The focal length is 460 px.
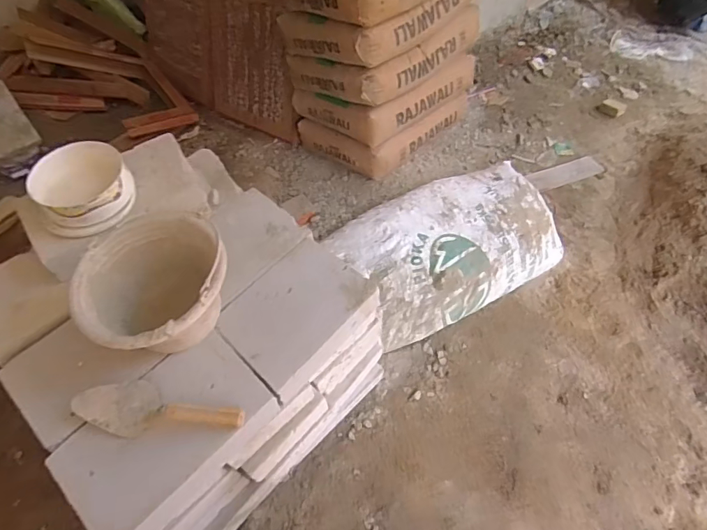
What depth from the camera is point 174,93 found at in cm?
224.0

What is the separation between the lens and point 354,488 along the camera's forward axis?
116.5 cm

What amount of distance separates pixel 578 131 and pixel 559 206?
53.4 centimetres

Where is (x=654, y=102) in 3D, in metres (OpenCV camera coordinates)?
(1.422, -0.770, 2.173)

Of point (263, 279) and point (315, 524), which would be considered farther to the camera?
point (315, 524)

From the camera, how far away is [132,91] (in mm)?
2362

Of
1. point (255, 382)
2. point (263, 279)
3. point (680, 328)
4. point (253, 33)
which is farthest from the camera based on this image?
point (253, 33)

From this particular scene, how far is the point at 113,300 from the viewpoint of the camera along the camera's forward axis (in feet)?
2.68

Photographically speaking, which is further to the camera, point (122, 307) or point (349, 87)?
point (349, 87)

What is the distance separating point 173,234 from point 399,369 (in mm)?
753

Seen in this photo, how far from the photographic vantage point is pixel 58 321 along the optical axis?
950 mm

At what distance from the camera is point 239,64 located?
193.5 centimetres

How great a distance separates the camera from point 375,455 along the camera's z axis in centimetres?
120.8

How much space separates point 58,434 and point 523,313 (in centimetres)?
123.8

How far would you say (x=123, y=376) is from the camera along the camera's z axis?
82.6 centimetres

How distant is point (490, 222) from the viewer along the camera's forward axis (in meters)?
1.47

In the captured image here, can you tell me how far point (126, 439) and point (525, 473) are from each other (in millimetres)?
920

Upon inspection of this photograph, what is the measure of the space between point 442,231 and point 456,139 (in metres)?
0.68

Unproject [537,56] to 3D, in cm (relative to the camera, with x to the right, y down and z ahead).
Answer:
(98.5, -112.1, 247.3)

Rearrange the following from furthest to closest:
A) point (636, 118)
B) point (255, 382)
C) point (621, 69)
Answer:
point (621, 69) > point (636, 118) > point (255, 382)

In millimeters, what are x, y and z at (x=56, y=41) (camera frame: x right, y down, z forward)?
(-1377, -1038, 2170)

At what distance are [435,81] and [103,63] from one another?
1.70 m

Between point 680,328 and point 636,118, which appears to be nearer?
point 680,328
